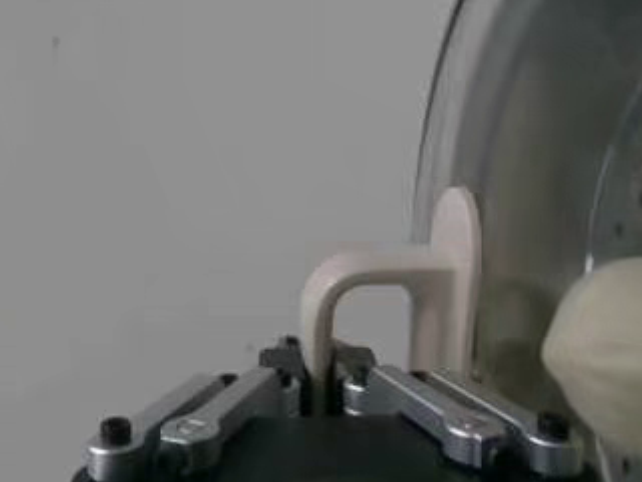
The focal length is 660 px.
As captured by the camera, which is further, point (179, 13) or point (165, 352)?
point (165, 352)

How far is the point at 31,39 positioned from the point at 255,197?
199 millimetres

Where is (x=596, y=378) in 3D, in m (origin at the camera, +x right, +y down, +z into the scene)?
(0.101, 0.050, 0.253)

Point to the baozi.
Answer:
(636, 358)

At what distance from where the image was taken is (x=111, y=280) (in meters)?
0.484

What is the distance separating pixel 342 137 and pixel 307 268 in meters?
0.100

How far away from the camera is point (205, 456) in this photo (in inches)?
6.26

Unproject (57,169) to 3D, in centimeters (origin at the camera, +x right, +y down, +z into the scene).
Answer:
(-19.4, -5.2, 46.9)

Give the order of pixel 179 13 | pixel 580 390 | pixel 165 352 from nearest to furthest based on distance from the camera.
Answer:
pixel 580 390
pixel 179 13
pixel 165 352

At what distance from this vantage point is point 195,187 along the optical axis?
1.575 ft

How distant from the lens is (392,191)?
0.494 m

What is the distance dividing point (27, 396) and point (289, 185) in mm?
254

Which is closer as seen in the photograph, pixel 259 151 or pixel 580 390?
pixel 580 390

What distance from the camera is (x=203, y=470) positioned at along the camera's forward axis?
0.159 metres

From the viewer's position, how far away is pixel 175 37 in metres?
0.463

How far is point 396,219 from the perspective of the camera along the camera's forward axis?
49.7 cm

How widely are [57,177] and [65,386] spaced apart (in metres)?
0.157

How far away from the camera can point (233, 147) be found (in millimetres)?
479
